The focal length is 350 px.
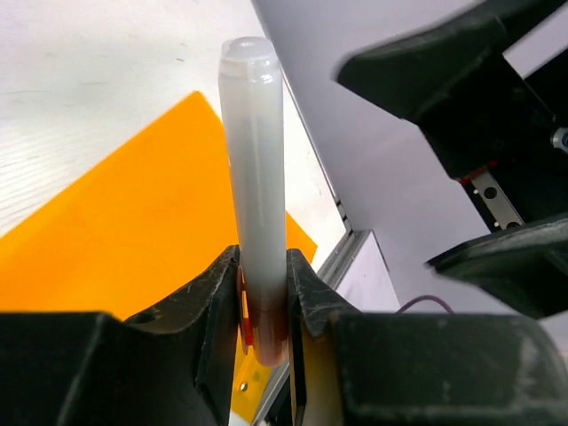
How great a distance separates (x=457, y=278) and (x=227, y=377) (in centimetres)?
8.1

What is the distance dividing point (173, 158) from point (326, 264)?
28.5cm

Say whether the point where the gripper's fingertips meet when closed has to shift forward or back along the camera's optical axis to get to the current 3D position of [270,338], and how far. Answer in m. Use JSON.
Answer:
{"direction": "back", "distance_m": 0.035}

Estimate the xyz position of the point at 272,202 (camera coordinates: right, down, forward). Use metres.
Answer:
(-0.001, -0.003, 0.084)

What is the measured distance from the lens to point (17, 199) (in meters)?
0.22

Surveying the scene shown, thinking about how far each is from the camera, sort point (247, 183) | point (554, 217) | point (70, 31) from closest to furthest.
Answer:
1. point (247, 183)
2. point (554, 217)
3. point (70, 31)

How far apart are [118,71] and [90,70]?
0.084 feet

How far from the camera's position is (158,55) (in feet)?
1.09

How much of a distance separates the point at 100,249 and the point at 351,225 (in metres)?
0.48

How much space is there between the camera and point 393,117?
1.760ft

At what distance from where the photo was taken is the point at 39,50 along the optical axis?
0.805ft

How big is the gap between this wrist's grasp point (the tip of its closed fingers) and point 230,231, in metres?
0.21

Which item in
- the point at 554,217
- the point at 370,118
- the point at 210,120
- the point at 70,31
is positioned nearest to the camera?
the point at 554,217

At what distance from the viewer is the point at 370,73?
0.487ft

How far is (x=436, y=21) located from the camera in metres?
0.46

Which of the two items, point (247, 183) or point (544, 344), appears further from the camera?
point (247, 183)

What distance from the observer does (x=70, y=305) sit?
0.23 m

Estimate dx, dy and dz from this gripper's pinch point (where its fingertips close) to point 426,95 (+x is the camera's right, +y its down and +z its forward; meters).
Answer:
(0.079, -0.077, 0.022)

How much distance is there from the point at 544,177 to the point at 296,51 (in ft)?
1.55

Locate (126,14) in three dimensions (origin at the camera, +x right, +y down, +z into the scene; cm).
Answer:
(-13.6, -18.2, 31.1)

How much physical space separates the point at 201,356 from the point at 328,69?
1.797ft

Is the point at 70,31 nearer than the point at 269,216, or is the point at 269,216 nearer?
the point at 269,216

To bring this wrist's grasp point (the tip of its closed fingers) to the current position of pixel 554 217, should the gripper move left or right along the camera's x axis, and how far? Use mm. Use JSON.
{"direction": "right", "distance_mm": 94}

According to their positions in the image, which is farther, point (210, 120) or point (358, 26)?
point (358, 26)

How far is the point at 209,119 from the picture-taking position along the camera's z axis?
36.7cm

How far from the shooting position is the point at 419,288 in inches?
25.68

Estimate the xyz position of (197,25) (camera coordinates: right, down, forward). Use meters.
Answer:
(-0.089, -0.213, 0.385)
